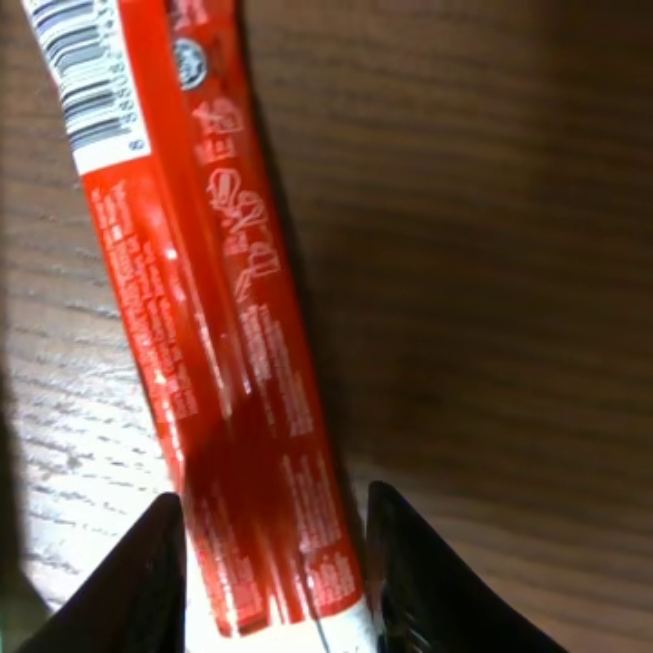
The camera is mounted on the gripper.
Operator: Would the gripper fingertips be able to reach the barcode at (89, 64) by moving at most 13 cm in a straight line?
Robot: yes
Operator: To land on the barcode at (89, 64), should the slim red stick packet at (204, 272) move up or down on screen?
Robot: up
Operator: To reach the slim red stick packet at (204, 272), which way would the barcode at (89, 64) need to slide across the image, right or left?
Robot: right
